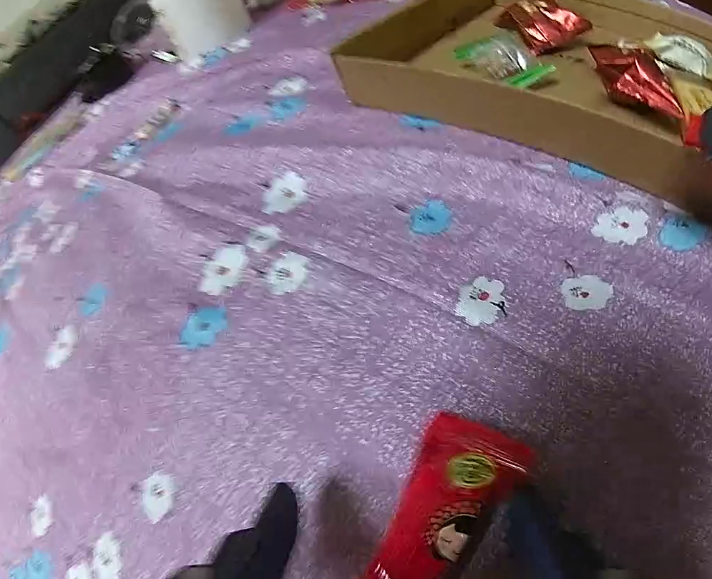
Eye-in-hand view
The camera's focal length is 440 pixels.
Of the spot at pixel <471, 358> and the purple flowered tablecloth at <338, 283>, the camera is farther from the purple flowered tablecloth at <338, 283>.
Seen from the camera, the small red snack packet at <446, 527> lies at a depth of ten centimetres.
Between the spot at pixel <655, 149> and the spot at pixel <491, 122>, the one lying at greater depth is the spot at pixel <491, 122>.
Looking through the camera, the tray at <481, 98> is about nineteen centimetres away.
